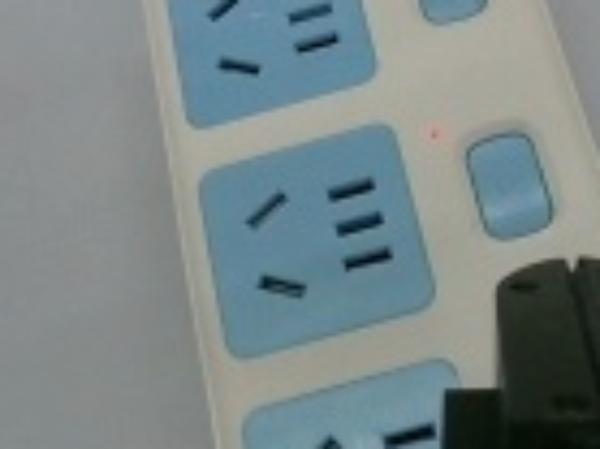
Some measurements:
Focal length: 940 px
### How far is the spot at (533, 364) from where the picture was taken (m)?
0.086

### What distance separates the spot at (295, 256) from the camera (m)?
0.154

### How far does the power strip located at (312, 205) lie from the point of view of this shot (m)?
0.156

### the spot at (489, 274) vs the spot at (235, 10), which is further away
spot at (235, 10)

